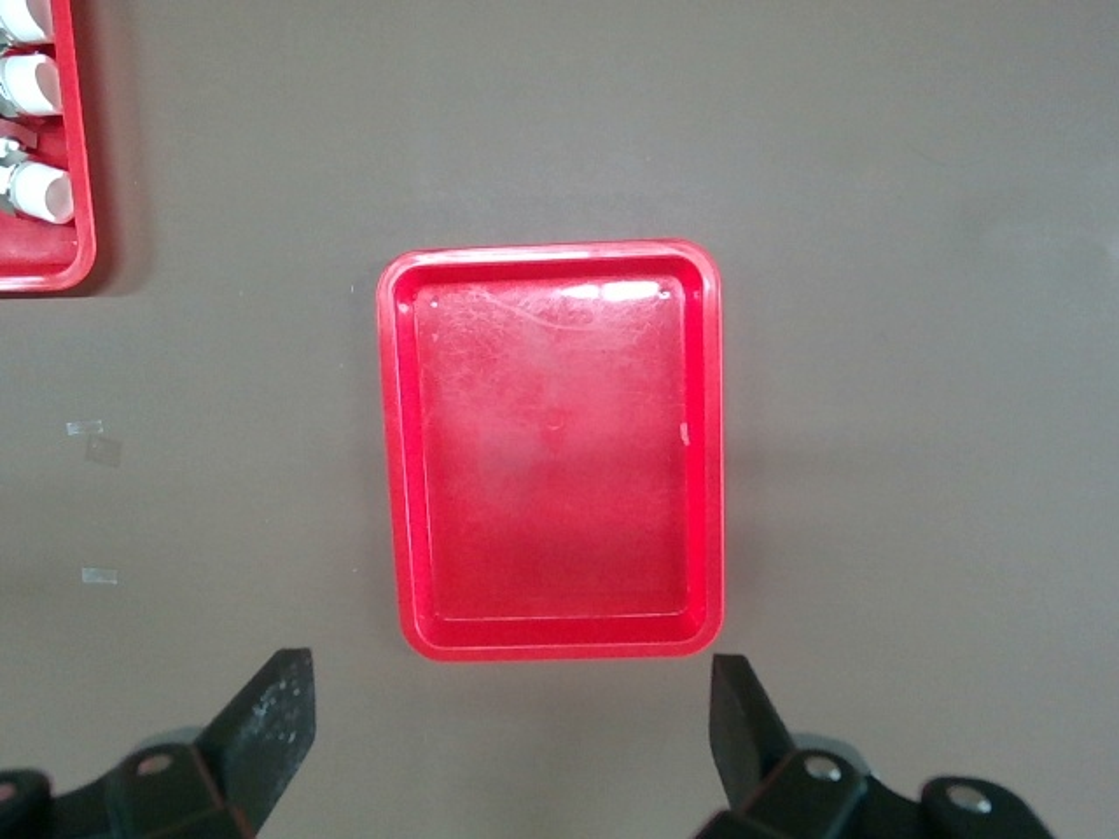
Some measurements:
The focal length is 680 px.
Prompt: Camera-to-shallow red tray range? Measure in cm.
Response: 55.2

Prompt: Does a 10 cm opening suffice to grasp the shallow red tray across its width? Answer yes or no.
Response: No

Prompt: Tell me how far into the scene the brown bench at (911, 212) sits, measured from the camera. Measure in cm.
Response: 53.5

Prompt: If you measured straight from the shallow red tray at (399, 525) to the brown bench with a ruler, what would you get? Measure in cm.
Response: 48.2

